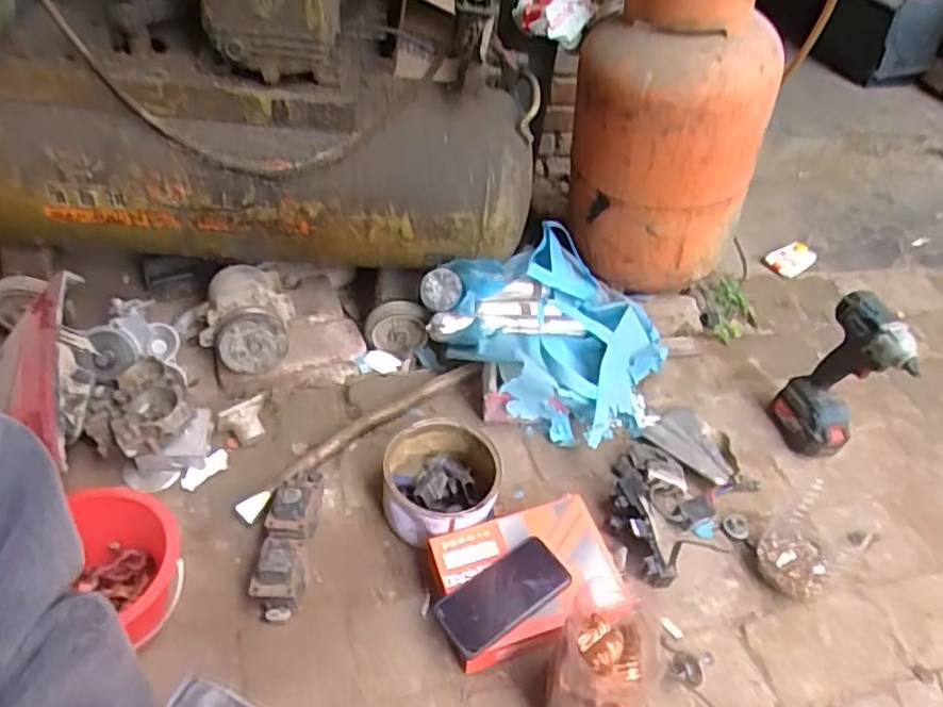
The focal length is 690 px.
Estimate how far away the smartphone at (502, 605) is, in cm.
81.1
